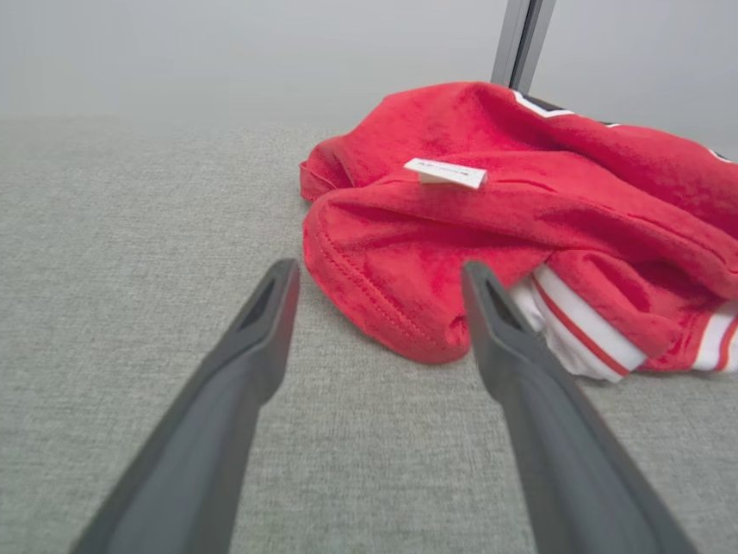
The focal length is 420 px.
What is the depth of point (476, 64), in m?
0.612
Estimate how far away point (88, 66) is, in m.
0.607
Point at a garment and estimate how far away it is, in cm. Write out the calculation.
Position in the image: (648, 245)
Edges: (608, 379), (632, 126)
Size in pixels = √((632 - 608)² + (379 - 126)²) = 254 px
True size ≈ 10.9 cm
Distance = focal length × true size / size in pixels = 420 × 10.9 / 254 = 18.0 cm
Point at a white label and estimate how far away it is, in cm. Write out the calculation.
Position in the image: (434, 171)
Edges: (404, 167), (483, 181)
Size in pixels = √((483 - 404)² + (181 - 167)²) = 80 px
True size ≈ 3.0 cm
Distance = focal length × true size / size in pixels = 420 × 3.0 / 80 = 15.8 cm
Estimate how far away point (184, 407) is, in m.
0.063
